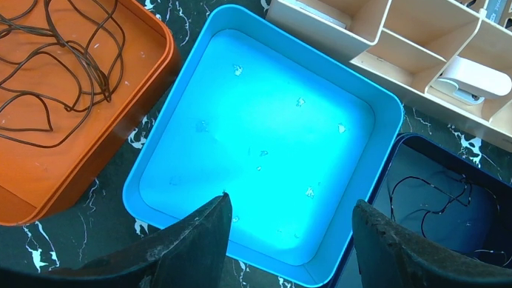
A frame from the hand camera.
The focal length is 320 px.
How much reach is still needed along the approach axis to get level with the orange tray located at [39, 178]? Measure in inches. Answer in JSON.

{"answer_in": 3.1}

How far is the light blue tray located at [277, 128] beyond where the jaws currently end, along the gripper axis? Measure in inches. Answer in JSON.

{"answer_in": 5.7}

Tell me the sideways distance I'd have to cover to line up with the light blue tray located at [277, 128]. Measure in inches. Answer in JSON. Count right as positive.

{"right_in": -0.6}

